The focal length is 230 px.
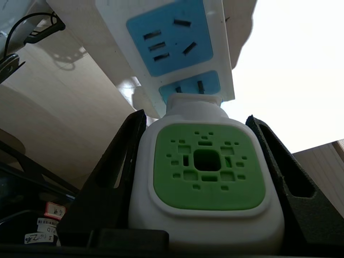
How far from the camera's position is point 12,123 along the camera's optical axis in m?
1.239

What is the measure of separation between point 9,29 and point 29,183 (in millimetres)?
473

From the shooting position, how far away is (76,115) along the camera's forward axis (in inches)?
48.34

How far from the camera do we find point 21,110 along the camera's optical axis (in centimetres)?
116.5

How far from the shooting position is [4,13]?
580mm

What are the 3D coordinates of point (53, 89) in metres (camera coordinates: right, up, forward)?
(-0.553, 0.185, 1.087)

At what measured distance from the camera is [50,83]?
1.061m

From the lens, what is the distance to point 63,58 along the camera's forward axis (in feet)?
3.173

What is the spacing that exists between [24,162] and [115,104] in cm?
86.4

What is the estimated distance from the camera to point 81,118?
125.0cm

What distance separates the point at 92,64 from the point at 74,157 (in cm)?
76.6

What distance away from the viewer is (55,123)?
1262mm

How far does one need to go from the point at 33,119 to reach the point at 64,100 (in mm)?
237

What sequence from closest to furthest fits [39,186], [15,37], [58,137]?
1. [39,186]
2. [15,37]
3. [58,137]

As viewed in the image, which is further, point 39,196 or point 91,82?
point 91,82

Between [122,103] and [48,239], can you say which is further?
[122,103]

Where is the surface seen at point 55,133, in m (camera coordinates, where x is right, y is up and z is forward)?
(-0.660, -0.025, 1.330)

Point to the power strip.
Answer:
[174,39]
